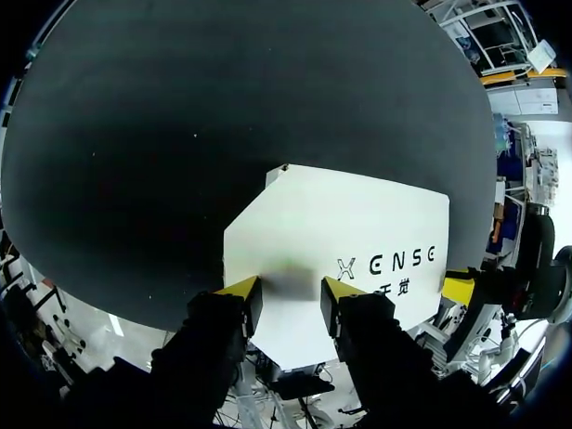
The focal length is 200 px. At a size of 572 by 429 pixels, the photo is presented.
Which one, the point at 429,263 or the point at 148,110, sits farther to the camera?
the point at 429,263

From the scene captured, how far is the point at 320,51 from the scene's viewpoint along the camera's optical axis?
0.140 m

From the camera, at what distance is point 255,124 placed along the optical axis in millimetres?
139

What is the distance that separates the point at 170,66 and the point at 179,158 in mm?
87

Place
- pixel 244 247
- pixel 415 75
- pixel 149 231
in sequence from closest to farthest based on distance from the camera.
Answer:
pixel 244 247
pixel 149 231
pixel 415 75

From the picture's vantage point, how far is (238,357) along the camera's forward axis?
0.061 m

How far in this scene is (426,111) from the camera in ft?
0.619

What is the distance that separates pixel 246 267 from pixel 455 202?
0.330 meters

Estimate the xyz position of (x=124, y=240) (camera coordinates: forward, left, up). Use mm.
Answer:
(122, 135, -24)

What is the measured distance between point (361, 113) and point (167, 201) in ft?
0.615

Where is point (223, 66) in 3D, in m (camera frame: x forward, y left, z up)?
(0.122, 0.053, 0.121)

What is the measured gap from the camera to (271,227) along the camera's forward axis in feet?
0.358

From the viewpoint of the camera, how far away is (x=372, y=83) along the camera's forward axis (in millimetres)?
160

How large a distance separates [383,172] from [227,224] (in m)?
0.155

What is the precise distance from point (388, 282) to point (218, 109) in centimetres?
18.7

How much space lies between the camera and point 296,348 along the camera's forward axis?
0.113m

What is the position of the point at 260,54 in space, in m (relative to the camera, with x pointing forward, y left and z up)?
(0.127, 0.024, 0.138)

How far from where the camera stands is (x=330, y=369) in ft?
4.325

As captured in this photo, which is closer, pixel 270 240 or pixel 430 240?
pixel 270 240

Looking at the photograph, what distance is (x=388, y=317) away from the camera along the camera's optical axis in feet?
0.226

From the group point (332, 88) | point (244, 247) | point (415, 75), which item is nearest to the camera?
point (244, 247)

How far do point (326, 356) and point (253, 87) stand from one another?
0.710 feet

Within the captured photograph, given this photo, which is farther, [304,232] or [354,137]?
[354,137]
